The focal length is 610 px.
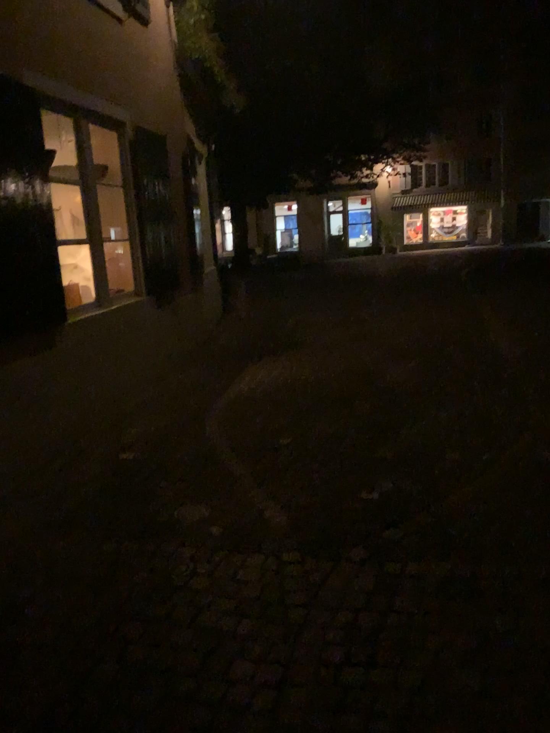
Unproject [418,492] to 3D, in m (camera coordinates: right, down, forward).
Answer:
(0.76, 0.70, 3.20)

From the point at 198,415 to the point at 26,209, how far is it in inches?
74.5

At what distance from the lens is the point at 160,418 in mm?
4570

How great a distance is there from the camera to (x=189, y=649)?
2164mm

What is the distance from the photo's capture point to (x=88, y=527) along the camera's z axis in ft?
9.91

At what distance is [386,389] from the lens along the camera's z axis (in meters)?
4.96

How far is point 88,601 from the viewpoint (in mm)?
2447

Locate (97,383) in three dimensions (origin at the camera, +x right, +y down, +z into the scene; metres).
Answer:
(-1.31, 0.19, 4.53)

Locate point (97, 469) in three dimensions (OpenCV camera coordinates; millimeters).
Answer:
(-1069, 674, 3707)

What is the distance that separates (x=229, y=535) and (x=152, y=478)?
2.75ft

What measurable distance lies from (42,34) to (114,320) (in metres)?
2.01

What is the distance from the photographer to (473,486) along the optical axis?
3.19 metres

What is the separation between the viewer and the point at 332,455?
3.78m

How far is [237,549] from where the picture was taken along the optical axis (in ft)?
9.12

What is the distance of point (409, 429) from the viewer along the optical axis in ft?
13.4

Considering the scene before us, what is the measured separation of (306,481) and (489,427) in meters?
1.39
